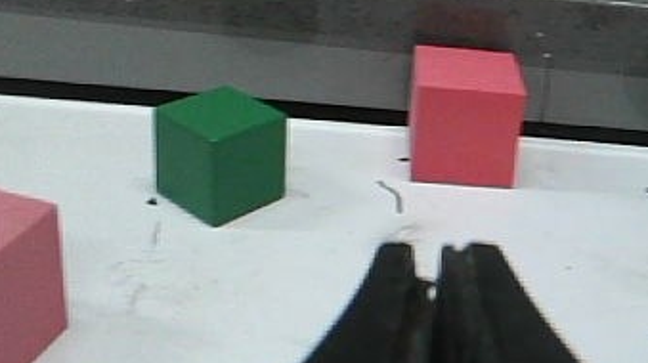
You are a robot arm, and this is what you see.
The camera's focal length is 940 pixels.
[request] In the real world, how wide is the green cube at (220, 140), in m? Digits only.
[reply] 0.064
